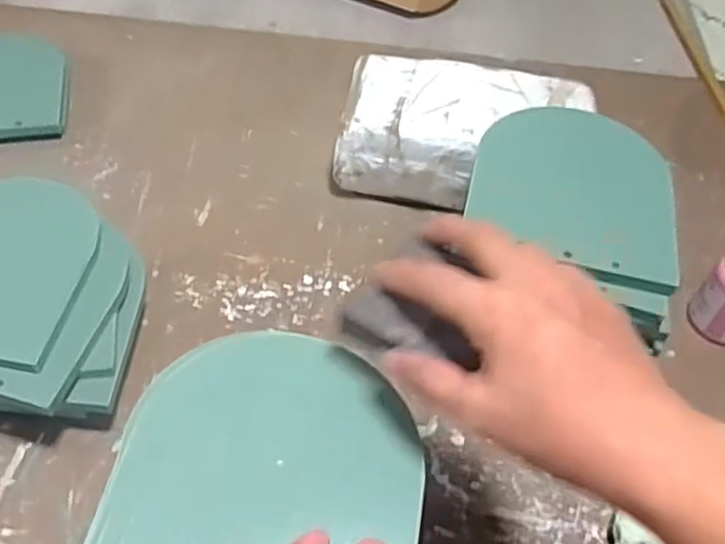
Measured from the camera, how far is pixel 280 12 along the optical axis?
37.69 inches

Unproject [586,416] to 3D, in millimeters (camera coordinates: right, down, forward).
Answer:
(87, 56, 286)

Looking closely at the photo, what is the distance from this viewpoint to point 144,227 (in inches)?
27.20

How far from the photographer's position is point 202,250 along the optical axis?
2.232 ft

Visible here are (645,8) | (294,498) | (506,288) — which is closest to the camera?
(506,288)

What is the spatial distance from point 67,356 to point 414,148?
0.357 metres

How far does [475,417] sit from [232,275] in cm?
40.2

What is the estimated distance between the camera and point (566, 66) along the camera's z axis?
93.3 cm

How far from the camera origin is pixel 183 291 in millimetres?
646

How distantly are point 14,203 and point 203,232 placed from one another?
181mm

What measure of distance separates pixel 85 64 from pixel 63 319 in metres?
0.438

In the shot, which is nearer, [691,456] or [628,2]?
[691,456]

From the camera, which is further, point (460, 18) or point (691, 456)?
point (460, 18)

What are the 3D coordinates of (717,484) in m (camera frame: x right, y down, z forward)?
(0.125, 0.075, 0.265)

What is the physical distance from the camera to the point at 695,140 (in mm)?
829

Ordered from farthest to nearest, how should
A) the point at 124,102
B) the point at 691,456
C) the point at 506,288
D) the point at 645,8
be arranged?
the point at 645,8 → the point at 124,102 → the point at 506,288 → the point at 691,456

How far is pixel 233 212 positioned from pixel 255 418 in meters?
0.386

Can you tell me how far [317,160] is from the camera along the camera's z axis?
30.48 inches

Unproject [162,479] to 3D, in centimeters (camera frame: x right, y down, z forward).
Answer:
(-9.6, 9.9, 33.6)

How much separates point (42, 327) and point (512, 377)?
0.364 metres

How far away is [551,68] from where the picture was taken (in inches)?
36.68

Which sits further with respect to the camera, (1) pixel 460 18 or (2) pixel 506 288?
(1) pixel 460 18

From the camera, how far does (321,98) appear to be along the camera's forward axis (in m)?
0.835
